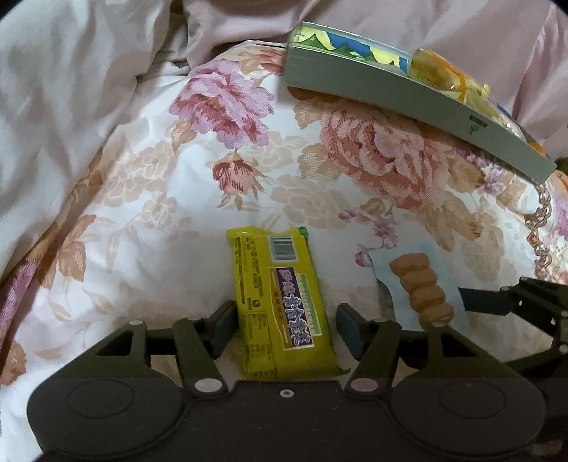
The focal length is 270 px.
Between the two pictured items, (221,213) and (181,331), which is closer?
(181,331)

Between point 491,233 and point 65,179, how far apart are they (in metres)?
0.403

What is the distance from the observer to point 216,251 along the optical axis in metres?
0.173

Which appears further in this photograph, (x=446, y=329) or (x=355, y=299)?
(x=355, y=299)

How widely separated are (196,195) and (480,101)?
28.0 cm

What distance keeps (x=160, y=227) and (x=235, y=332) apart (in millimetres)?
100

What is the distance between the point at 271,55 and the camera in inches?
9.35

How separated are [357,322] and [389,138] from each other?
19.5 cm

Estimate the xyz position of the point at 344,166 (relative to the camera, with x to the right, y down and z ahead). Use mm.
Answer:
(54, -74, 239)

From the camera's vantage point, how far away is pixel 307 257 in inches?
6.46

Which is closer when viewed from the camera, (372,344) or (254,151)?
(372,344)

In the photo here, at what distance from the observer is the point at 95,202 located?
17.6 cm

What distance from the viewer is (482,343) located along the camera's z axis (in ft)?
0.558

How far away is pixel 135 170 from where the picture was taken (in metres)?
0.204

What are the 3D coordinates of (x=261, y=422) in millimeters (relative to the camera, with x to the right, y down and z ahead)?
(-6, 39, 48)

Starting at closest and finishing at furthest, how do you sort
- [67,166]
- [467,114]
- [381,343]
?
1. [381,343]
2. [67,166]
3. [467,114]

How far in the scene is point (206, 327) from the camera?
0.104 meters

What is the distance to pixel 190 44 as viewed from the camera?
256 millimetres

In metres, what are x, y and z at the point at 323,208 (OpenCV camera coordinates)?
(0.029, -0.029, 0.213)

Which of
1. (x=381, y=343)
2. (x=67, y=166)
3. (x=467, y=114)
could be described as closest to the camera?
(x=381, y=343)

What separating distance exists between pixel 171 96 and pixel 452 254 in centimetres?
32.7

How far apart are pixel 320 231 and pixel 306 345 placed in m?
0.095

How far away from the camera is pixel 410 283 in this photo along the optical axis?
0.180 meters
